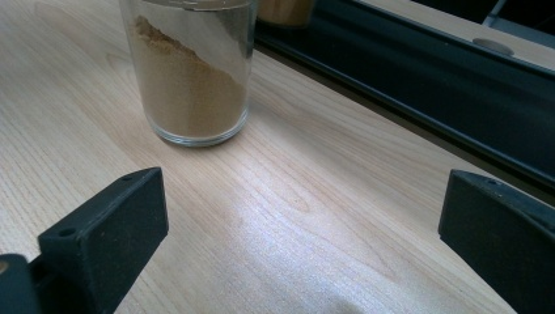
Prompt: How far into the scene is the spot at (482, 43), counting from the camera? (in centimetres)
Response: approx. 30.0 centimetres

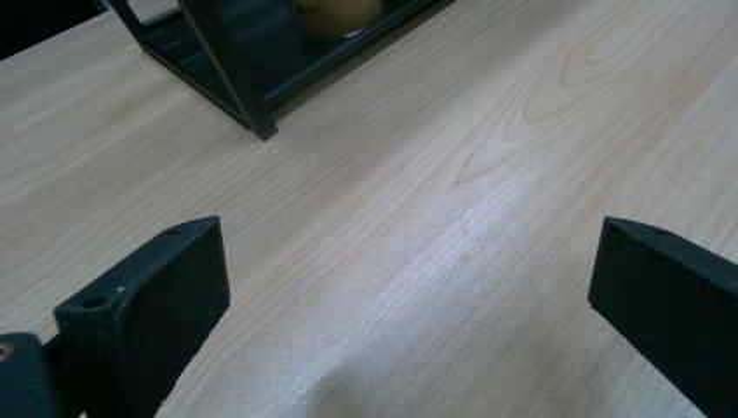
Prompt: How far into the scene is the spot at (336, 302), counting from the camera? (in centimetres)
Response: approx. 11.8 centimetres

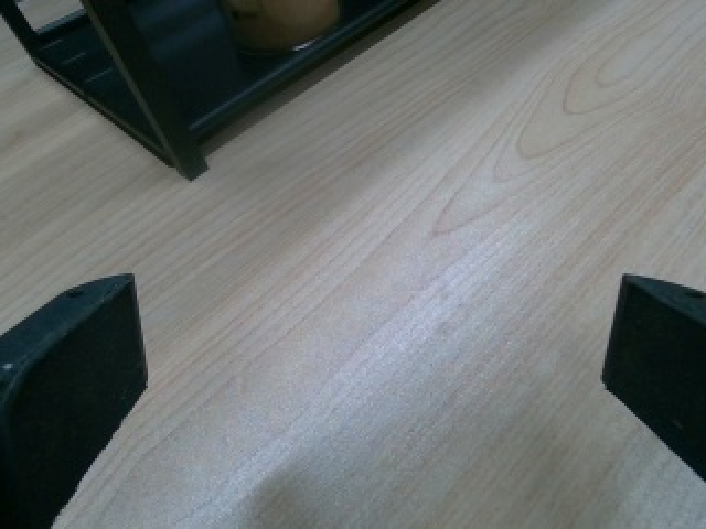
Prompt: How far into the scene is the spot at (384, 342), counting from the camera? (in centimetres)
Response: approx. 12.0 centimetres

